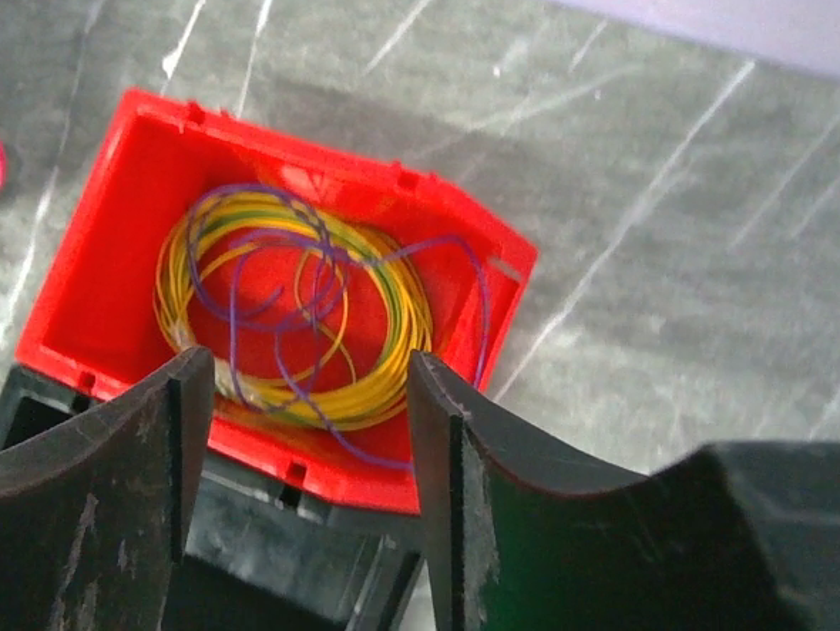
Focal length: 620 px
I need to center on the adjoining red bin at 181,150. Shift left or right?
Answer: That's left.
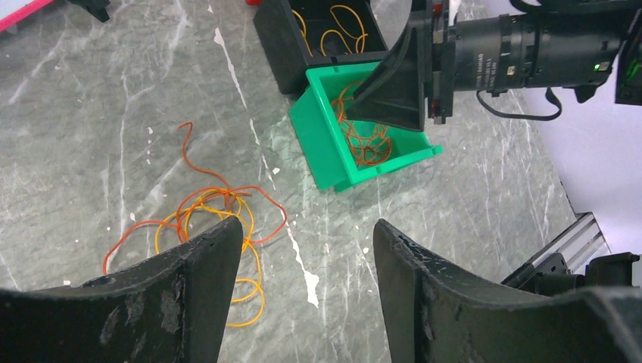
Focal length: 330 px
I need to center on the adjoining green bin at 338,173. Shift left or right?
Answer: That's right.
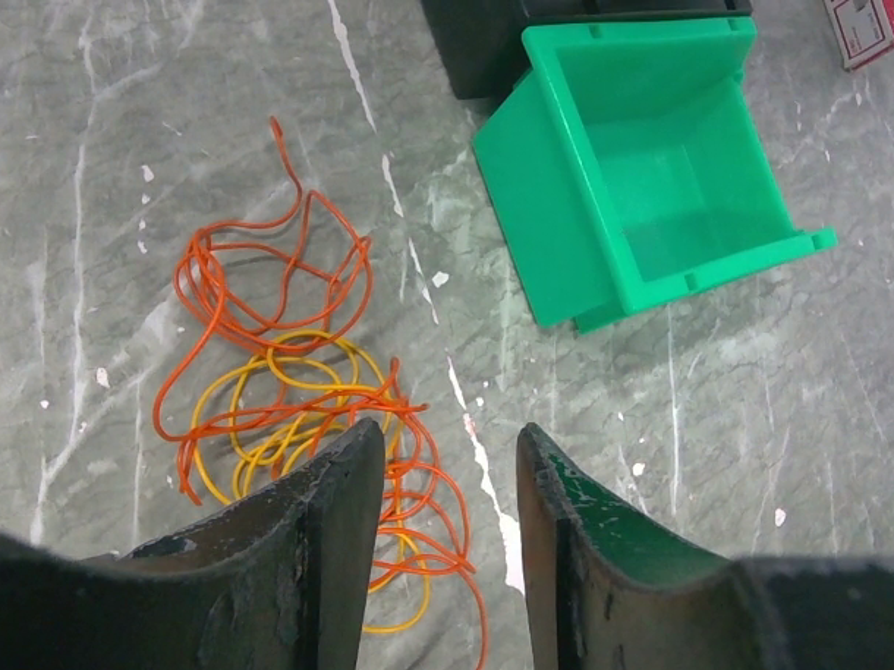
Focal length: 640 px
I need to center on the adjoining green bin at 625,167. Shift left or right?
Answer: That's right.
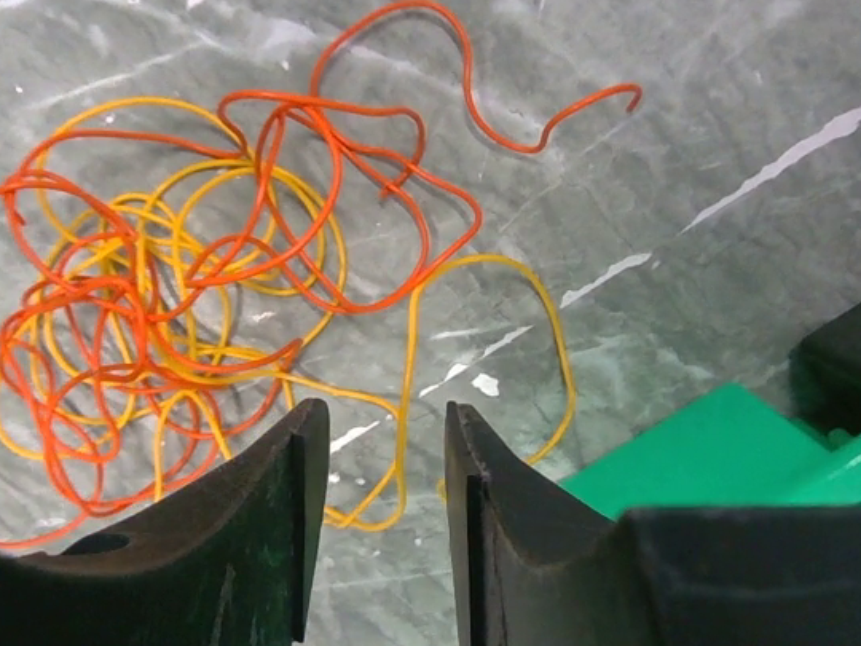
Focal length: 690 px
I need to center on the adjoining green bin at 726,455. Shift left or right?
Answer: That's right.
